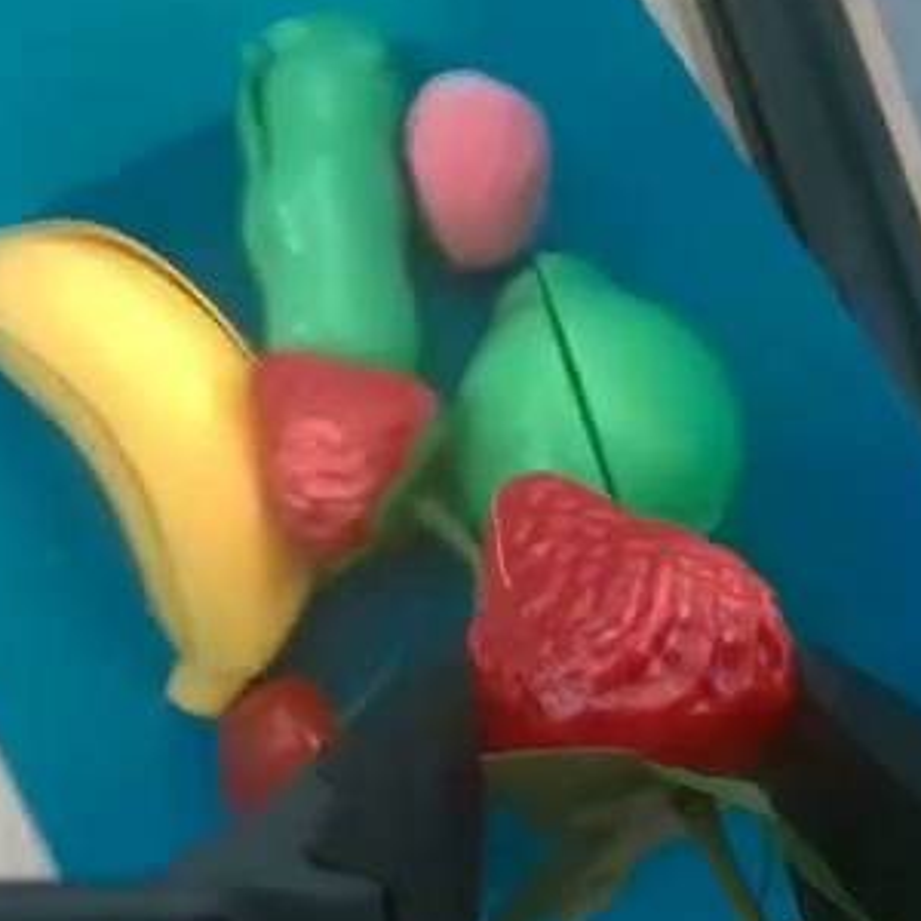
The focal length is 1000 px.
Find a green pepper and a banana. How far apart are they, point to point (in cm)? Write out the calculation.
Green pepper: pixel (323, 213), depth ~ 16.8 cm
Banana: pixel (93, 320), depth ~ 16.0 cm
Difference in the image plane ~ 4.0 cm
Depth difference = 16.8 - 16.0 = 0.8 cm
Total distance = sqrt(difference in the image plane**2 + depth difference**2) = sqrt(4.0**2 + 0.8**2) = 4.1 cm
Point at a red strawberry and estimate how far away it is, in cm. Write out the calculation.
Location: (630, 643)
Edges: (479, 608), (787, 638)
Apparent size = sqrt((787 - 479)**2 + (638 - 608)**2) = 309 px
True size ~ 2.8 cm
Distance from the camera = focal length * true size / apparent size = 1000 * 2.8 / 309 = 9.1 cm
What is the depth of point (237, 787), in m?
0.167
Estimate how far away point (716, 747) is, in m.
0.090
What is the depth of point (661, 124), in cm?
16.2
